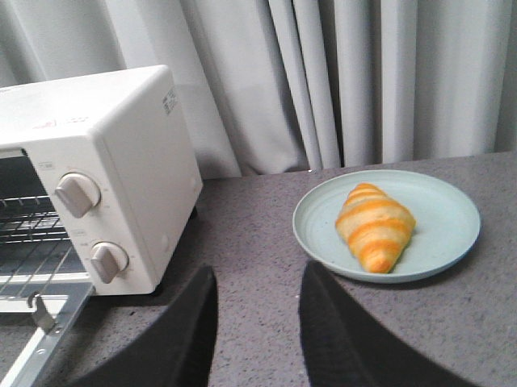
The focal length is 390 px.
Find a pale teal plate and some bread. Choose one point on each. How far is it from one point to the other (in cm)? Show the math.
Pale teal plate: pixel (447, 218), depth ≈ 45.8 cm
Bread: pixel (376, 226), depth ≈ 41.4 cm
Difference in the image plane ≈ 9.5 cm
Depth difference = 45.8 − 41.4 = 4.4 cm
Total distance = √(difference in the image plane² + depth difference²) = √(9.5² + 4.4²) = 10.5 cm
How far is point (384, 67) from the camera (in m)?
0.55
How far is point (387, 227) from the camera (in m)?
0.41
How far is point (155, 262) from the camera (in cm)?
40.6
